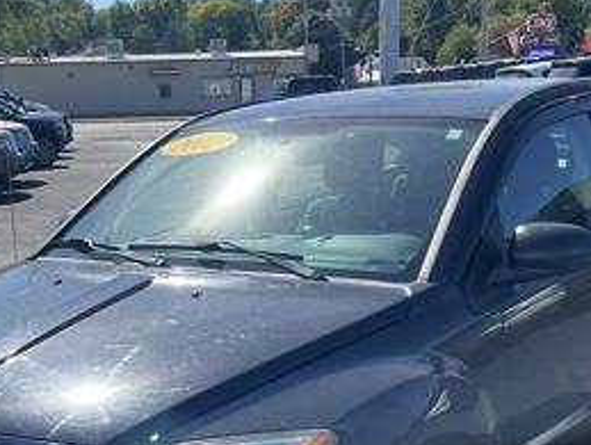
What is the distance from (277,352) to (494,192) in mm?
1102

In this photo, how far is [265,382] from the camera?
2623 mm

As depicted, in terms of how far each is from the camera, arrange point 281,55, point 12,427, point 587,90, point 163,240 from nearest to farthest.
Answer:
point 12,427 → point 163,240 → point 587,90 → point 281,55

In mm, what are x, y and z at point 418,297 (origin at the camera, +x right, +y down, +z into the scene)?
(340, 211, 3074)

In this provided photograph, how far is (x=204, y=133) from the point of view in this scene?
14.7ft

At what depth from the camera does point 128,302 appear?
10.5 ft

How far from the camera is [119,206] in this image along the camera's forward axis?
4232 millimetres

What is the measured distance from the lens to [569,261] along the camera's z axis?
327cm

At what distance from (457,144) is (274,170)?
0.66m

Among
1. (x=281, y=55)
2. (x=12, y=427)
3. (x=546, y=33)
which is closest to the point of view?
(x=12, y=427)

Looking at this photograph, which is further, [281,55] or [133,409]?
[281,55]

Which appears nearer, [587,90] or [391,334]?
[391,334]

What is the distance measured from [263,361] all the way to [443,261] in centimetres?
79

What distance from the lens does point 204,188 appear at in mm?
4049

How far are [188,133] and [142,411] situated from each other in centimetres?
224

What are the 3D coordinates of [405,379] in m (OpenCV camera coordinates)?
(0.27, 0.40, 2.77)

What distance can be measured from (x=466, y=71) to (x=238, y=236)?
24.3 metres

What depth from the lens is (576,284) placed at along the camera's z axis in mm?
3725

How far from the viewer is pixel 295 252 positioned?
3.53 m

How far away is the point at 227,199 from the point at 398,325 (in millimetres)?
1164

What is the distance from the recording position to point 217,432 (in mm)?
2465

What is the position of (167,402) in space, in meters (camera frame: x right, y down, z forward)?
(-0.30, 0.42, 2.53)

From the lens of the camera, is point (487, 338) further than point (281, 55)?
No
